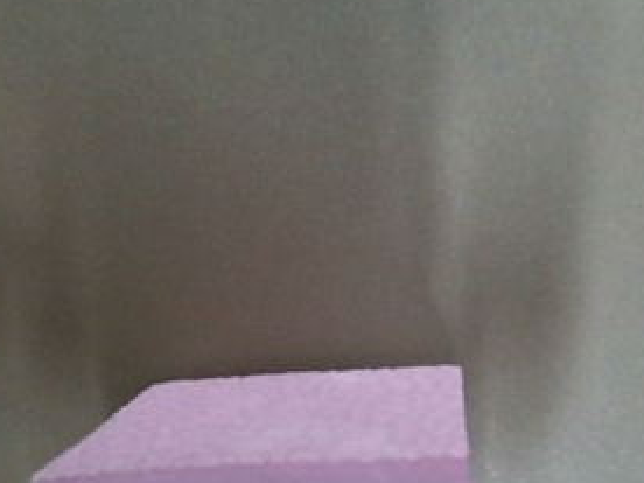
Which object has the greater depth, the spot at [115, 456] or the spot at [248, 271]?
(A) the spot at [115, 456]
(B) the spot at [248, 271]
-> (B)
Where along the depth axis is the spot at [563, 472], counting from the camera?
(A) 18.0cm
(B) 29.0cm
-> (A)
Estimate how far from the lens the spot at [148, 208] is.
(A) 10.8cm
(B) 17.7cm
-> (B)
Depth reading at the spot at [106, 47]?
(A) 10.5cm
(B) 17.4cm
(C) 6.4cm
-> (B)
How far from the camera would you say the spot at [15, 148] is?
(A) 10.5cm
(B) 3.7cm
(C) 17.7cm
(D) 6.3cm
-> (C)
